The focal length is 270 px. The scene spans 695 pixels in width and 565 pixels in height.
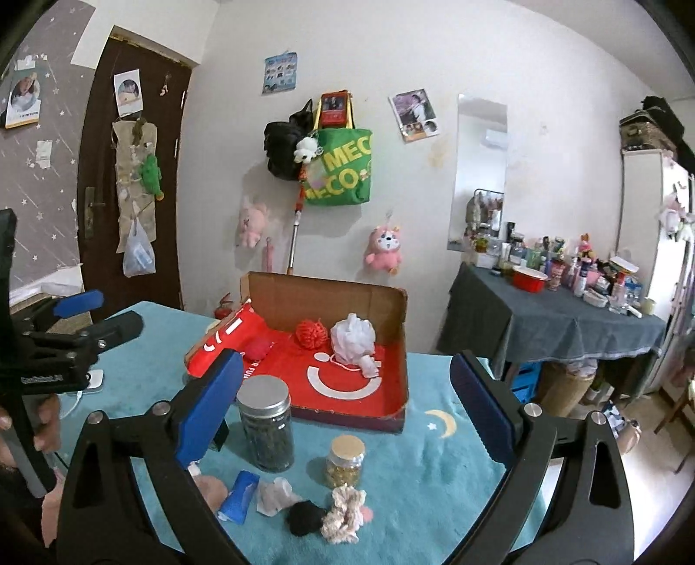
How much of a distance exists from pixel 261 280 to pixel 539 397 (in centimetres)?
147.3

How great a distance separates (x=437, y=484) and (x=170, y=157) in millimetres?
2016

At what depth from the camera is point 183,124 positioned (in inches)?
54.91

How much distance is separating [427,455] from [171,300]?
190.1 centimetres

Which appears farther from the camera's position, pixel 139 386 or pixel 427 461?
pixel 139 386

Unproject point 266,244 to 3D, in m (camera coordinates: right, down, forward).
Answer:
(-0.467, -0.194, 1.526)

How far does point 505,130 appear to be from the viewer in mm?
1123

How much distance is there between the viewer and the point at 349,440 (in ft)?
0.822

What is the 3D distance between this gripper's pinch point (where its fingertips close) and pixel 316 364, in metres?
0.400

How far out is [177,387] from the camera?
0.379 meters

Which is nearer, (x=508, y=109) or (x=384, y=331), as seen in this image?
(x=384, y=331)

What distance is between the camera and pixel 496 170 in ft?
3.947

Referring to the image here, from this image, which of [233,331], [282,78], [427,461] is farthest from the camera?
[282,78]

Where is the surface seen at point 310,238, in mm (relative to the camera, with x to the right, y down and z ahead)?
(-193, -218, 1481)

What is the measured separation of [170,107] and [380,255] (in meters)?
1.686

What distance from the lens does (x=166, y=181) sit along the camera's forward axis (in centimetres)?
140.0

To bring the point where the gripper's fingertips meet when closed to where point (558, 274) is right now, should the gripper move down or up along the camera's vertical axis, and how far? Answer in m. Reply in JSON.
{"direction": "up", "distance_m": 0.050}

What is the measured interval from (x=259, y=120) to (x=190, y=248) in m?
0.976

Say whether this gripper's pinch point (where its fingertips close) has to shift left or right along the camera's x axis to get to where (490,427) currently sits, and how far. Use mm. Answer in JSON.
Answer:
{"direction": "right", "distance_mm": 47}

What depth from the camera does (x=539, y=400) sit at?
1053mm

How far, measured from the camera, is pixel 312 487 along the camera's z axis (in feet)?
0.820

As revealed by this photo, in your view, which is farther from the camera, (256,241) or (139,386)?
(256,241)

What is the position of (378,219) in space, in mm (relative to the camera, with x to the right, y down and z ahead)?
(174, -305, 1393)

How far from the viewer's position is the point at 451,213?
4.321 feet

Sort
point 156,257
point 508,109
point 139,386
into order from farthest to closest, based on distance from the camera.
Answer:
point 156,257, point 508,109, point 139,386

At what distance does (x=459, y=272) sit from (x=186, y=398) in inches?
57.64

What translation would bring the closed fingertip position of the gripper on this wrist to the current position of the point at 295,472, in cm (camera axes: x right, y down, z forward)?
(-6.4, 21.1, 14.0)
